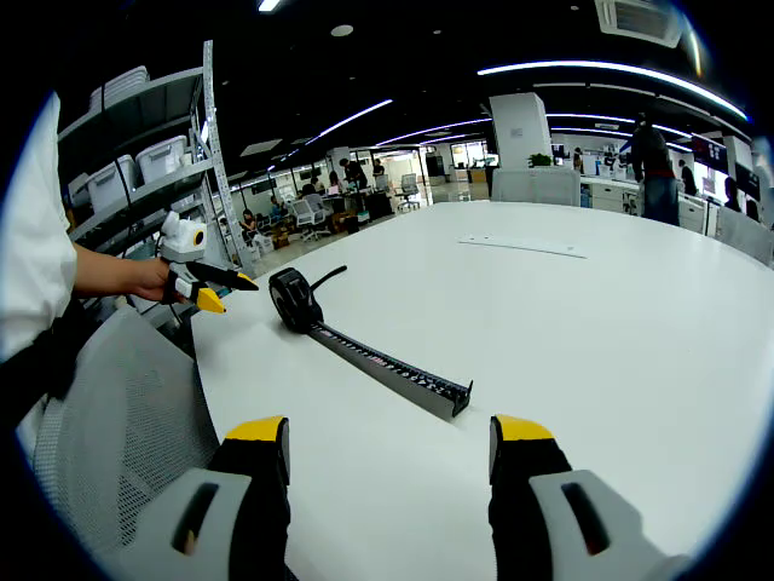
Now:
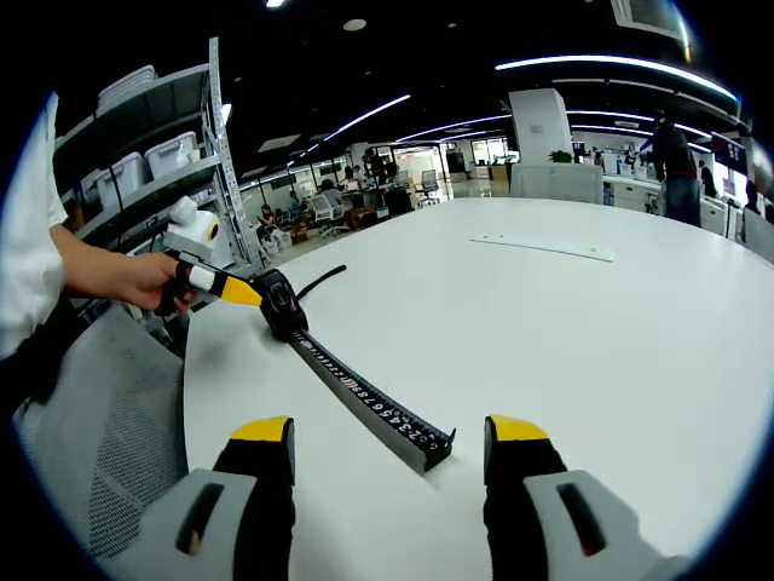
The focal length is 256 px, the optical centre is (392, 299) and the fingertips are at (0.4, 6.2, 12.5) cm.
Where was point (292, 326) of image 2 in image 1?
[310, 318]
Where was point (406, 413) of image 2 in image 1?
[430, 376]
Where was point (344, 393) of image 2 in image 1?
[371, 369]
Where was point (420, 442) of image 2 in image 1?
[446, 394]
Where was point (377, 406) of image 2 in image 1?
[404, 373]
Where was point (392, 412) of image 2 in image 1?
[417, 377]
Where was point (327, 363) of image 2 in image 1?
[350, 347]
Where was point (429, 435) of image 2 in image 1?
[452, 389]
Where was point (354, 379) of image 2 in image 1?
[379, 356]
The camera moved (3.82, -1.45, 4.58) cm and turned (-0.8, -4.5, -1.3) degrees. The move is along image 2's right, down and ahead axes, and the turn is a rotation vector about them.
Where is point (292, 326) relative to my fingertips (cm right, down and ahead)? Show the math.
In image 1: (310, 318)
Lens distortion: too large to triangulate
Depth ≈ 30.1 cm
Right of the camera ≈ -12.5 cm
Down from the camera ≈ 3.4 cm
From the fingertips = (right, down, depth) − fingertips = (-12.5, 3.4, 30.1) − (0.4, 6.2, 12.5) = (-12.9, -2.8, 17.6) cm
Would the fingertips close on that exact spot? no
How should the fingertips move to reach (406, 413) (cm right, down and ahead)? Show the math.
In image 1: (430, 376)
Lens distortion: small
Without the rotation = (430, 376) rotated by (0.8, 4.5, 1.3) degrees = (449, 374)
Parallax in x = 449 − 406 = 43 px
Pixels from centre = 449 − 392 = 57 px
Depth = (focal length × move right − pixels from centre × move ahead) ÷ parallax = (256 × 3.82 − 57 × 4.58) ÷ 43 = (977.92 − 261.06) ÷ 43 = 716.86 ÷ 43 = 16.7 cm
Right of the camera ≈ 1.0 cm
Down from the camera ≈ 8.0 cm
From the fingertips = (right, down, depth) − fingertips = (1.0, 8.0, 16.7) − (0.4, 6.2, 12.5) = (0.6, 1.8, 4.2) cm
Would the fingertips close on that exact spot? no
